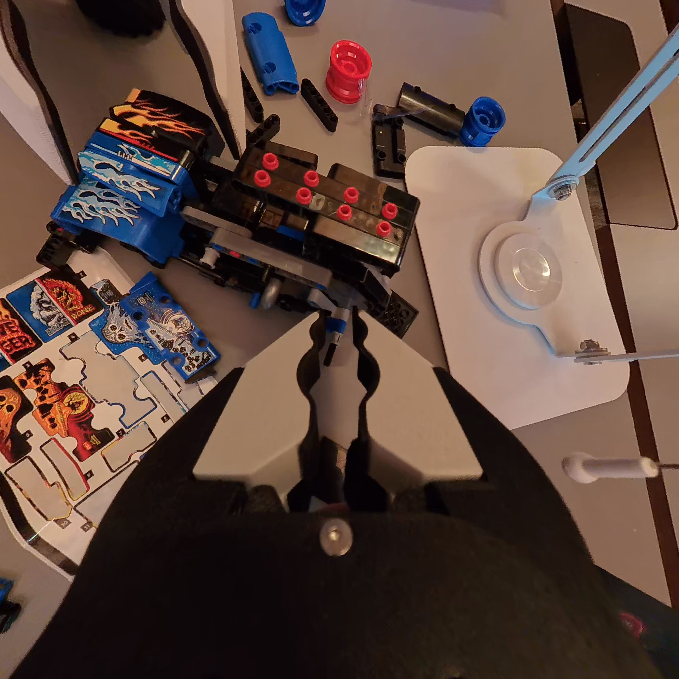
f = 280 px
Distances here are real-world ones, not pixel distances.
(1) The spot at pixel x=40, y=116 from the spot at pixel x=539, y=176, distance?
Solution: 32.6 cm
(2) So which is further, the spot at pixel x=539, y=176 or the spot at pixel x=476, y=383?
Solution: The spot at pixel x=539, y=176
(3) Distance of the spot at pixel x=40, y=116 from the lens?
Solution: 9.8 cm
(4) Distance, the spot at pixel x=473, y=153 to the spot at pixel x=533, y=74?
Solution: 13.3 cm
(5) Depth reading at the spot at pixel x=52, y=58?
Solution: 17.5 cm
